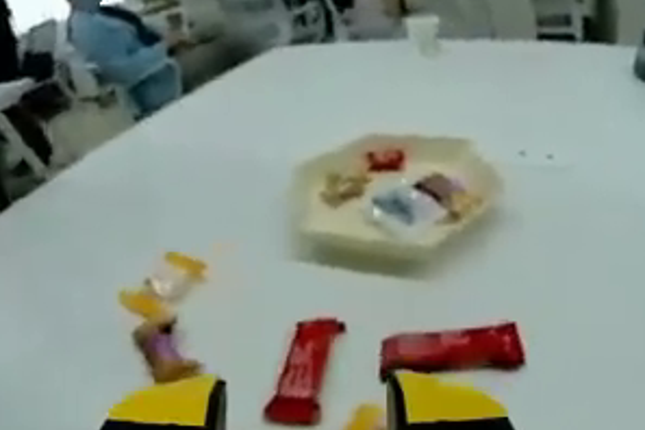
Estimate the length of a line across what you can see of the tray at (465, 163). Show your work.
Actual span ≈ 19.9 cm
Edges: (292, 198), (498, 198)
Apparent span = 498 - 292 = 206 px
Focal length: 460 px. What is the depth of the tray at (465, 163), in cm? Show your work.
Depth = focal length * actual span / apparent span = 460 * 19.9 / 206 = 44.4 cm
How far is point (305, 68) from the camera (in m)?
1.002
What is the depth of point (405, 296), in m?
0.339
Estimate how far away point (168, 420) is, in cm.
7.8
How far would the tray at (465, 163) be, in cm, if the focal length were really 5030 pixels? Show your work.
Depth = focal length * actual span / apparent span = 5030 * 19.9 / 206 = 485.9 cm
